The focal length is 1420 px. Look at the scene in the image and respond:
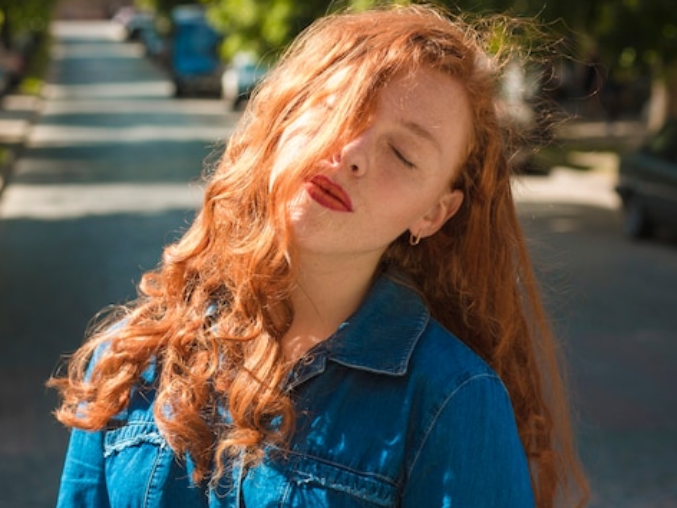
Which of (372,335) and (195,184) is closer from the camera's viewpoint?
(372,335)

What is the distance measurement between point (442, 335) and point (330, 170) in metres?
0.26

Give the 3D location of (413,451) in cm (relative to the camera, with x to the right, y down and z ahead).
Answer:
(9, 24, 174)

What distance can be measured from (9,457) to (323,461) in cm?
572

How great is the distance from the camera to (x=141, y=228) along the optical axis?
52.8 feet

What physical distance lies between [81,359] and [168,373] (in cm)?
27

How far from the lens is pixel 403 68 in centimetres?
186

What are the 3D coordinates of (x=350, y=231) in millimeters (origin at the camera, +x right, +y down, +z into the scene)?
(16, -29, 1850)

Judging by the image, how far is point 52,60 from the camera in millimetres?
69179

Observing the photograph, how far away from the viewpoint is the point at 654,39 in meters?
17.4

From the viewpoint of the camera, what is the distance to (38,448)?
7330mm

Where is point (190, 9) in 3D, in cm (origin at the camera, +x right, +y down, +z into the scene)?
(-615, -1012, 5869)

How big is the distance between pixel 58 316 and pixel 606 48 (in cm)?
913

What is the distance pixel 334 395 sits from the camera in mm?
1813

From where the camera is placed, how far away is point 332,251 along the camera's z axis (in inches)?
73.8

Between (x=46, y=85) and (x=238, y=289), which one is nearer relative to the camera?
(x=238, y=289)

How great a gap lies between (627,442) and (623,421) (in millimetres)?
483

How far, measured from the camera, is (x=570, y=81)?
126 ft

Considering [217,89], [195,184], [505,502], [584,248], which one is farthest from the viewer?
[217,89]

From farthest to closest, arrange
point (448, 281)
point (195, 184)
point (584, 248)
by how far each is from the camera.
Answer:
point (584, 248) > point (195, 184) > point (448, 281)

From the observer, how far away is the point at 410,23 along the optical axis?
6.37ft

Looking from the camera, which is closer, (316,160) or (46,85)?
(316,160)

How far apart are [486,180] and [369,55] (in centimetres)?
26
